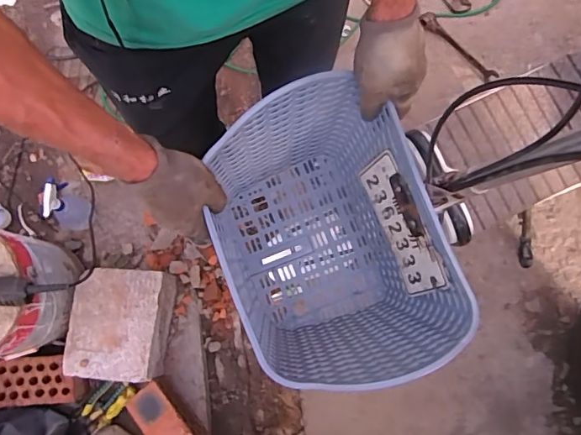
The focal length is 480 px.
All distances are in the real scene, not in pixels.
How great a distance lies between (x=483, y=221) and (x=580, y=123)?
26.5 centimetres

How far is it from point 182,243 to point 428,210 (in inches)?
32.53

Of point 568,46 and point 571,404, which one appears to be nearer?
point 571,404

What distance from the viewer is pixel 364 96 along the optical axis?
55.8 cm

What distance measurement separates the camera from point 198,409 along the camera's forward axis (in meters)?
1.155

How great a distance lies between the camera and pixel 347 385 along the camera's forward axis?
526 mm

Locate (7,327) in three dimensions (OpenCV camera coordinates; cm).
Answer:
(-54.3, 21.2, 90.6)

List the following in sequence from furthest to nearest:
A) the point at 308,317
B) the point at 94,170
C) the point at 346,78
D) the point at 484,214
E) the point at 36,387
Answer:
the point at 94,170 → the point at 36,387 → the point at 484,214 → the point at 308,317 → the point at 346,78

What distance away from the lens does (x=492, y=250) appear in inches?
48.99

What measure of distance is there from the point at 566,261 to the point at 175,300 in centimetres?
99.7

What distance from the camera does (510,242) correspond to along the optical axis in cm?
123.4

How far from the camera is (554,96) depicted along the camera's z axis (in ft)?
3.239

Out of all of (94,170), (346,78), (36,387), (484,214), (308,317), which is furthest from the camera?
(94,170)

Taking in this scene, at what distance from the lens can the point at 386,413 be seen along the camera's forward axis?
45.41 inches

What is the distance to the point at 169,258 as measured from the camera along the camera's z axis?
123.8 cm

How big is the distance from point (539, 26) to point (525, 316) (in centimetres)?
80.7

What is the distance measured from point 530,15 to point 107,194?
129.1 cm

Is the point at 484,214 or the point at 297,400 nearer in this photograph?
the point at 484,214

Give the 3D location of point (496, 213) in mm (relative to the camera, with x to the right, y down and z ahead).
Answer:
(426, -8, 990)

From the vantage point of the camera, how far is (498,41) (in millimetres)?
1340

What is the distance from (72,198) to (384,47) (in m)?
1.073

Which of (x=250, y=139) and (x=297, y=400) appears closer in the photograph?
(x=250, y=139)

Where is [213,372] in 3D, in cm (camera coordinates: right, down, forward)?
(-19.5, 39.5, 121.1)
